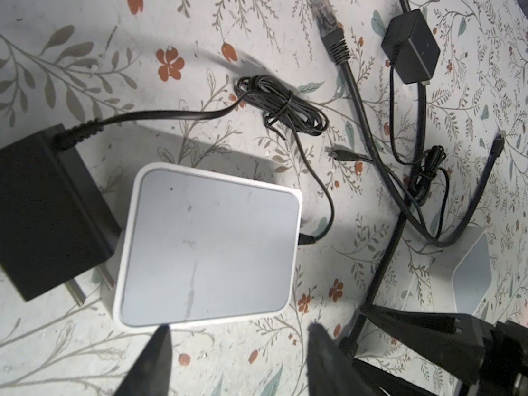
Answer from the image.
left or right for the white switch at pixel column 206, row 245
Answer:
left
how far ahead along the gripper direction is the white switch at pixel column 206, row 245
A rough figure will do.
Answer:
approx. 6 cm
